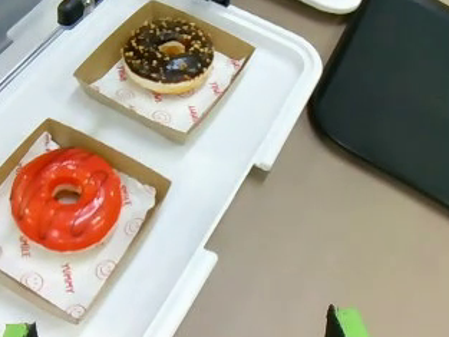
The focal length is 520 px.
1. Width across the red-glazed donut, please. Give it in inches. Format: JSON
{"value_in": 3.6}
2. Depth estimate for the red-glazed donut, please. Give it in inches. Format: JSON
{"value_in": 15.8}
